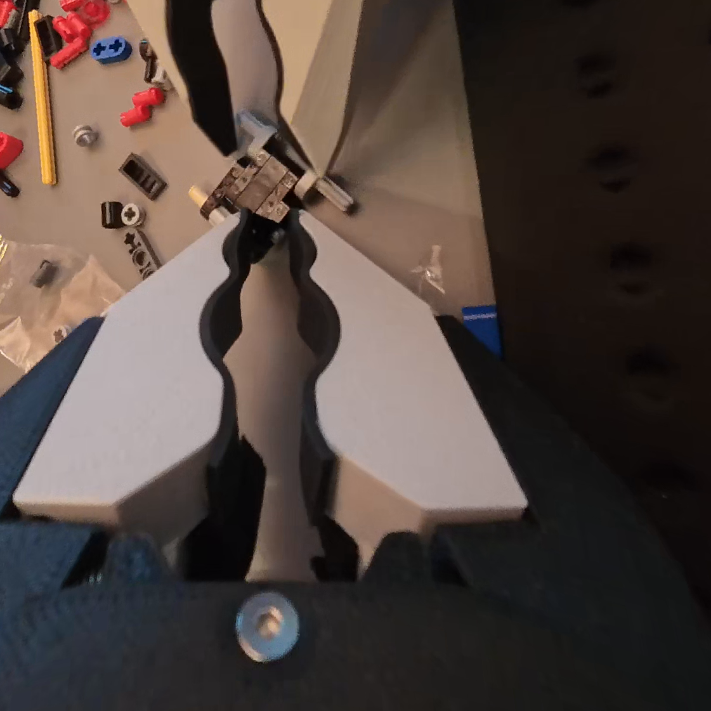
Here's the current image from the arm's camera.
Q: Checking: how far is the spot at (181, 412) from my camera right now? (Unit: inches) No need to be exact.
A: about 3 in
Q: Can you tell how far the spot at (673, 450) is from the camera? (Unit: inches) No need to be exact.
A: about 5 in
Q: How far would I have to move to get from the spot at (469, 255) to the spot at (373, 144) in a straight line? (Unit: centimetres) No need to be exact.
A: about 4 cm
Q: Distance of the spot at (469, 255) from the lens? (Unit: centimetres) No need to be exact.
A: about 14 cm
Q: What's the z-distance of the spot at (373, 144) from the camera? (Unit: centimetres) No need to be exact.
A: about 14 cm
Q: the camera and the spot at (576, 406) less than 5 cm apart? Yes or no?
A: no
